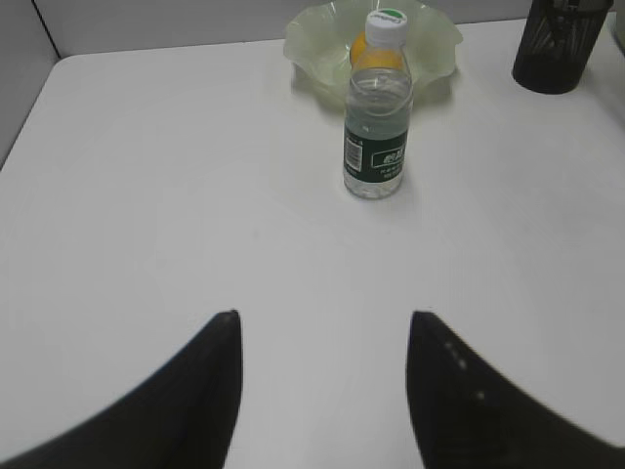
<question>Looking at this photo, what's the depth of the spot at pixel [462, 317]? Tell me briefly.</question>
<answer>Roughly 0.385 m from the viewpoint.</answer>
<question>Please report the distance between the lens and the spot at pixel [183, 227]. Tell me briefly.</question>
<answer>I'd say 0.457 m.</answer>
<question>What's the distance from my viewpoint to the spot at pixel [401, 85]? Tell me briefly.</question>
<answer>Estimated at 0.392 m.</answer>
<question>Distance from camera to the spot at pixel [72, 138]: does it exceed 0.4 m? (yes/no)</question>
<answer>Yes</answer>
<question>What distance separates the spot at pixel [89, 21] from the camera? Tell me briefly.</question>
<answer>It's roughly 0.641 m from the lens.</answer>
